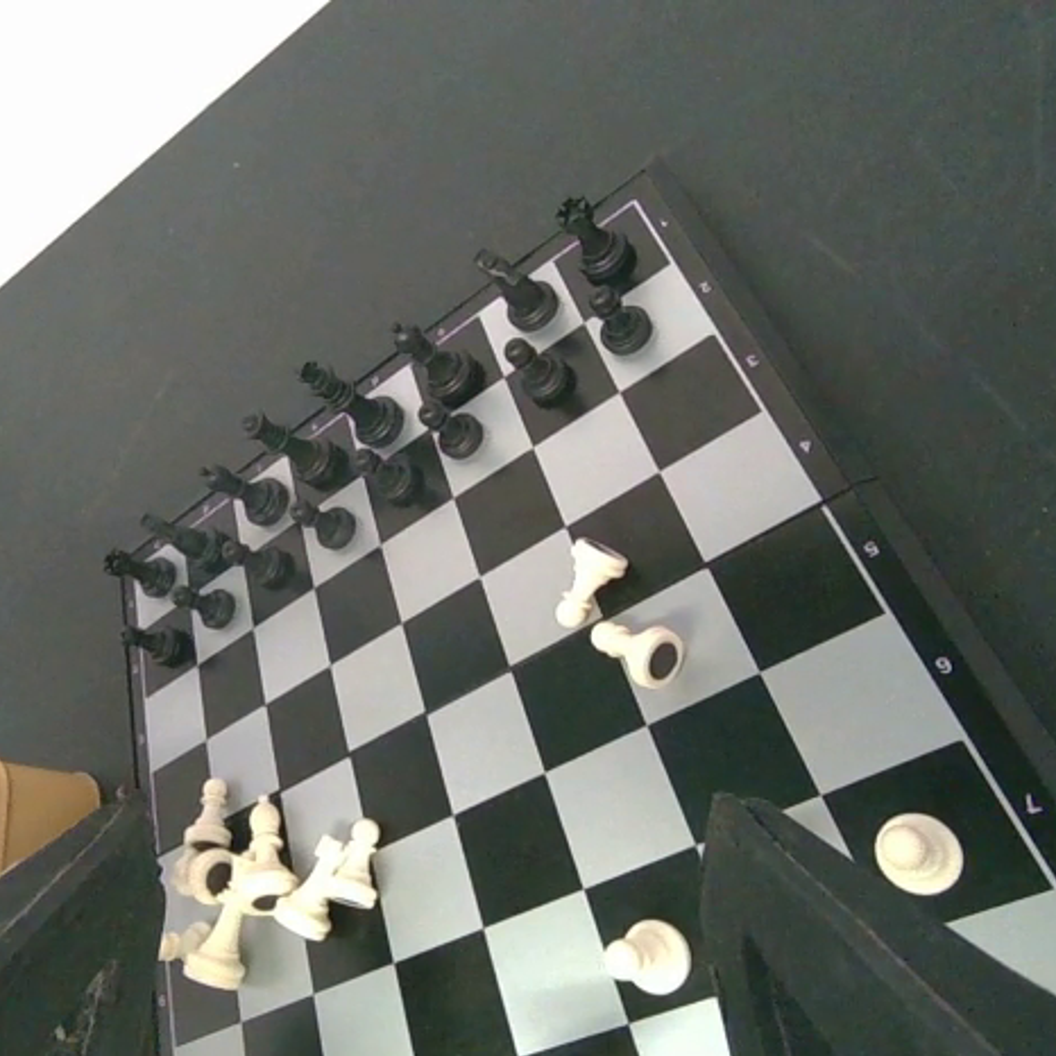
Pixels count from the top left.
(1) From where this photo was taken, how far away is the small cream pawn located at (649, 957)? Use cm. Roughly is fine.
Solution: The small cream pawn located at (649, 957) sits about 20 centimeters away.
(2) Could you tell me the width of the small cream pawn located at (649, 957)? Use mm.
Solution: Around 17 millimeters across.
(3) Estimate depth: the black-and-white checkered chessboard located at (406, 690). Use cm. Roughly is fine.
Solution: Looks like 28 centimeters.
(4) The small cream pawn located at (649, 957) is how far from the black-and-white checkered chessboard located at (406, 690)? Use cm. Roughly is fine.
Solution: It's about 11 centimeters.
